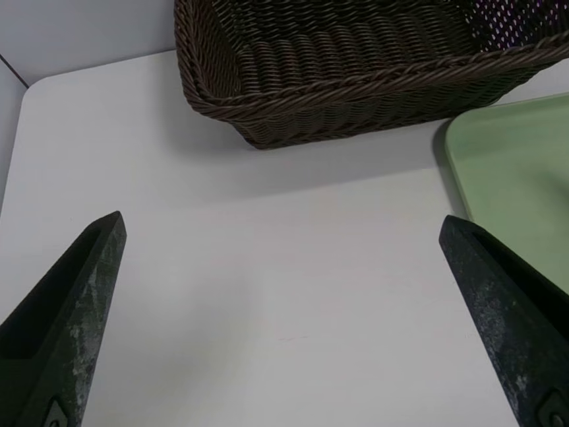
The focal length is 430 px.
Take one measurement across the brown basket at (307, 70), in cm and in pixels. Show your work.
True size ≈ 26.3 cm
Opposite edges: (180, 74), (534, 74)
Size in pixels = 534 - 180 = 354 px
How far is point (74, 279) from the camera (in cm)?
9.3
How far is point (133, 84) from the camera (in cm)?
47.5
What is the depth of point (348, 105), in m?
0.333
